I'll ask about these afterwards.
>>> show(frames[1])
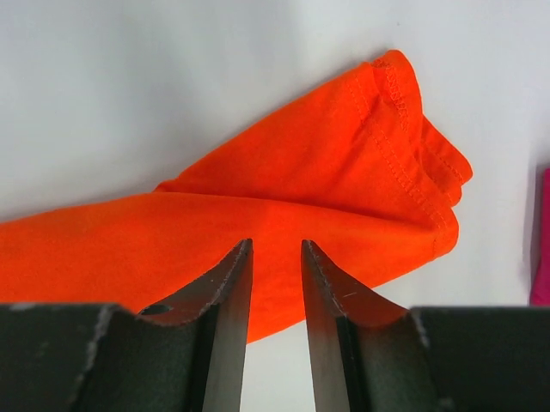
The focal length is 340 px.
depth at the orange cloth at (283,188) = 8 inches
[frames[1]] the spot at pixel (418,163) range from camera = 8 inches
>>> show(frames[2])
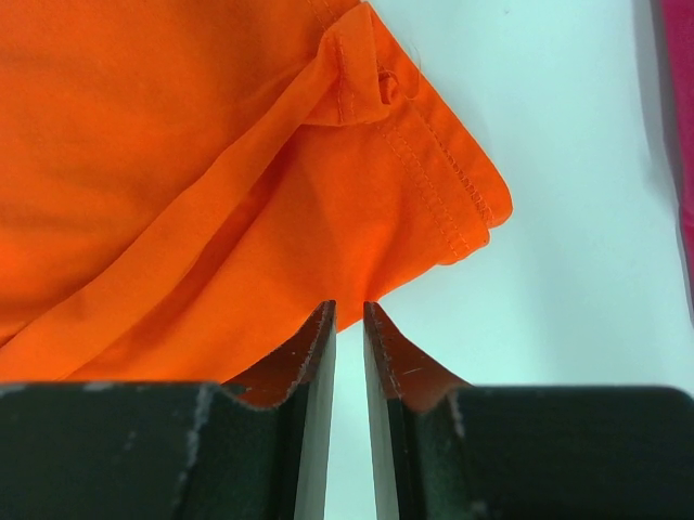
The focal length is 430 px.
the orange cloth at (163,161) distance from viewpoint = 8 inches
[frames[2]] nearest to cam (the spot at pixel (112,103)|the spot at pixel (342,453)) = the spot at pixel (112,103)
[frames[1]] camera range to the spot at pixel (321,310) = 3 inches
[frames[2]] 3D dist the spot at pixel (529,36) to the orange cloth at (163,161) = 7 inches
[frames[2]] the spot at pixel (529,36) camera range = 7 inches
